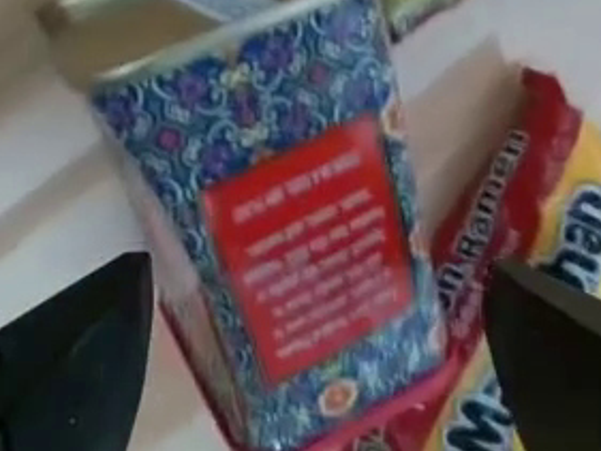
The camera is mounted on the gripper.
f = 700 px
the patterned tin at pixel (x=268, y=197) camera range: 9.8 cm.
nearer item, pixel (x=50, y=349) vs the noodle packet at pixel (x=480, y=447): Pixel (x=50, y=349).
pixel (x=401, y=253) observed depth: 11.4 cm.
